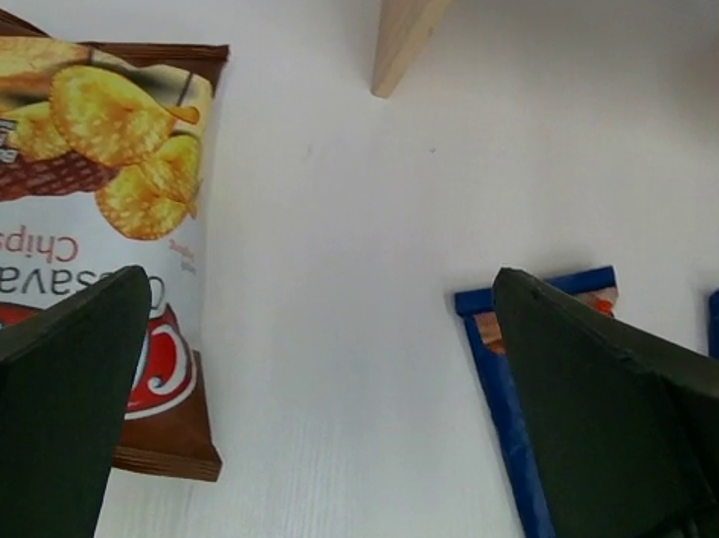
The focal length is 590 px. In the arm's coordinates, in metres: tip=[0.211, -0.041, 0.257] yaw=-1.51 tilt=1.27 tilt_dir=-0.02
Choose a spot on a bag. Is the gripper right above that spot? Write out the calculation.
Bag: at (73, 183)
Going straight down, the gripper lands at: (228, 383)
Gap right in the picture ≈ -0.098 m
Gap up in the picture ≈ 0.093 m
Picture right, in the arm's axes = (cos(yaw), sin(yaw)) = (cos(-1.51), sin(-1.51)) = (0.061, -0.998)
Picture up, in the arm's axes = (-sin(yaw), cos(yaw)) = (0.998, 0.061)
Move = gap right × picture right + gap up × picture up = -0.098 × (0.061, -0.998) + 0.093 × (0.998, 0.061) = (0.087, 0.103) m
New position = tip + move = (0.211, -0.041) + (0.087, 0.103) = (0.298, 0.062) m
Length of the move = √(0.087² + 0.103²) = 0.135 m
Lined up (within 0.02 m)? 0.135 ≥ 0.02, so no
